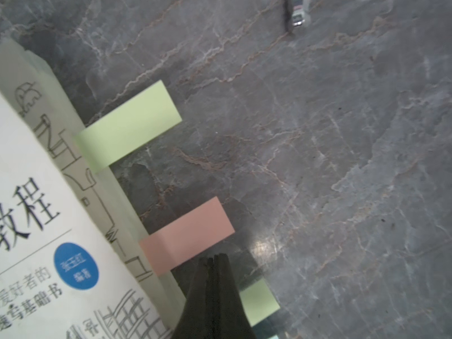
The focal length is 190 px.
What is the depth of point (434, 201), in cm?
11.4
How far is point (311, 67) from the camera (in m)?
0.11
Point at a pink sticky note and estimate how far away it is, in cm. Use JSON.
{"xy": [186, 234], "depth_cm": 9.7}
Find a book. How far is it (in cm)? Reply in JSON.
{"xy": [4, 190], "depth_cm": 8.3}
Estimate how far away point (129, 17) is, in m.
0.11
